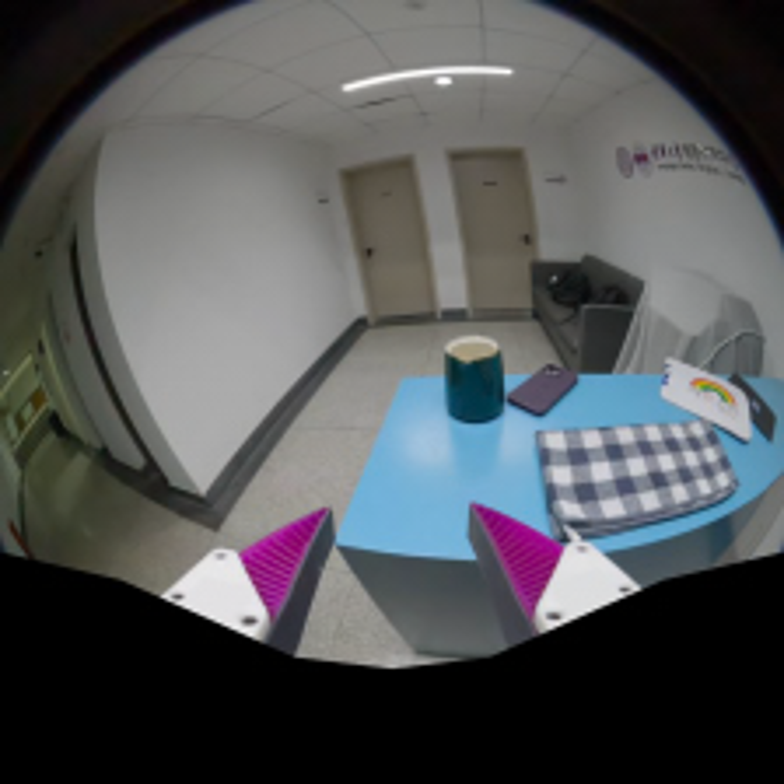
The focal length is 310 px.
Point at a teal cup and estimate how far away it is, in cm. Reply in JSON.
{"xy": [470, 376], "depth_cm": 46.2}
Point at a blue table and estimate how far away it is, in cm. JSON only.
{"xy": [439, 474], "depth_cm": 42.2}
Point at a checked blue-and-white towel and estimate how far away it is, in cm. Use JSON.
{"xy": [635, 474], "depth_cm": 30.7}
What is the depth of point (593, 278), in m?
2.455
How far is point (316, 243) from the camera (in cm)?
301.2
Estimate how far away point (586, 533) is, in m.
0.270
